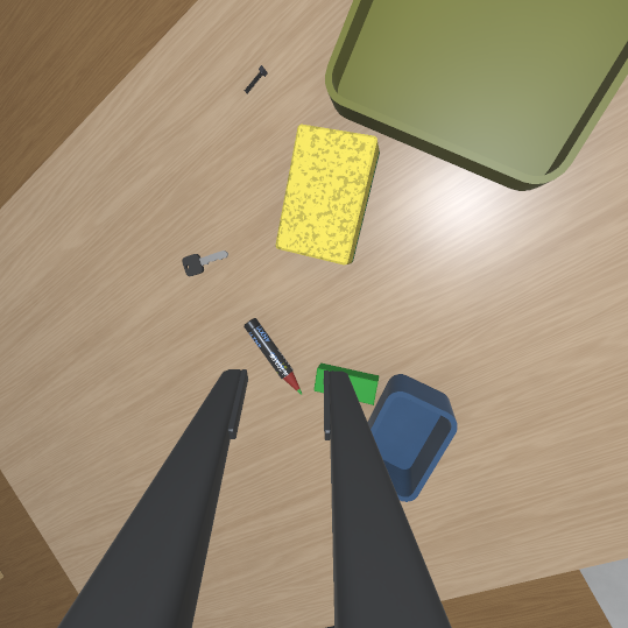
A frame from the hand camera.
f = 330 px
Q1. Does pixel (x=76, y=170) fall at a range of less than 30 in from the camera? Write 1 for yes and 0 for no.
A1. 1

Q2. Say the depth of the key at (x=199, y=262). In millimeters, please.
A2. Somewhere near 349 mm.

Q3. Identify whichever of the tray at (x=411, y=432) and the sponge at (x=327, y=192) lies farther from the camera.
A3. The tray is farther.

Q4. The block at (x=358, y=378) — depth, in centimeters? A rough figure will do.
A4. Maybe 31 cm.

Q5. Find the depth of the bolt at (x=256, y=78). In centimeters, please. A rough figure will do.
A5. Approximately 30 cm.

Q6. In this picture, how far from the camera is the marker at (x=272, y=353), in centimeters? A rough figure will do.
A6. Roughly 33 cm.

